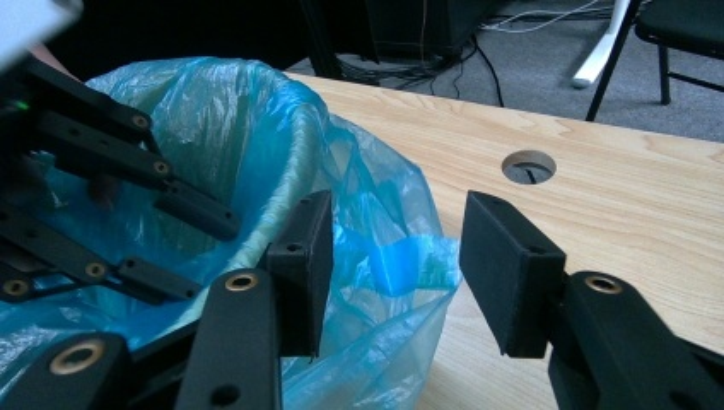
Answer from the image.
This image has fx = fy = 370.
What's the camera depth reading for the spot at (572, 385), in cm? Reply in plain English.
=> 6.5 cm.
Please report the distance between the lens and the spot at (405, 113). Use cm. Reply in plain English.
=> Close to 47.9 cm.
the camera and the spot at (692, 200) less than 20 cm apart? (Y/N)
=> N
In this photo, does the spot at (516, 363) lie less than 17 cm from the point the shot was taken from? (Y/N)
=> N
